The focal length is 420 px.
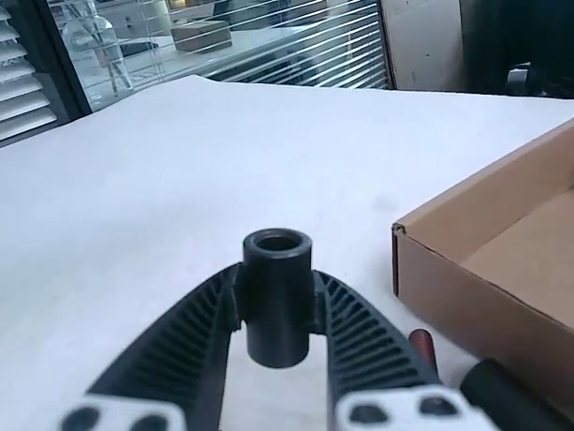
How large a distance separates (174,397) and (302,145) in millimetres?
323

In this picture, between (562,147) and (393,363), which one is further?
(562,147)

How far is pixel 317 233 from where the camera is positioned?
0.873 ft

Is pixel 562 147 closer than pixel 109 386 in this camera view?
No

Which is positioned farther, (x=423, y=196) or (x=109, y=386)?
(x=423, y=196)

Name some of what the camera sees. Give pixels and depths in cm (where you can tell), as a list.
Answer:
- black sleeve [276, 306]: 12.1 cm
- box wall [472, 302]

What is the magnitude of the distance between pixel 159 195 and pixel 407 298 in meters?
0.220

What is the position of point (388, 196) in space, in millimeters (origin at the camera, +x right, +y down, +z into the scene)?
(71, -13, 294)

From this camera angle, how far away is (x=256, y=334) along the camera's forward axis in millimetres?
128

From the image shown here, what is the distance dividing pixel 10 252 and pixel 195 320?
10.34 inches

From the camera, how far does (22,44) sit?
63.8cm

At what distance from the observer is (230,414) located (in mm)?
169

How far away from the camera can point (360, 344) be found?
95 millimetres

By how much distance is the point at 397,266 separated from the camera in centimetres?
20.0

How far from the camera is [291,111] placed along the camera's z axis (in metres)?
0.474

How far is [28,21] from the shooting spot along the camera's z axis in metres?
0.613

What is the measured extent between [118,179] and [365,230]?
0.782 feet

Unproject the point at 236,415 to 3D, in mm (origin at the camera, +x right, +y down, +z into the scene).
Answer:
(-20, 80, 168)
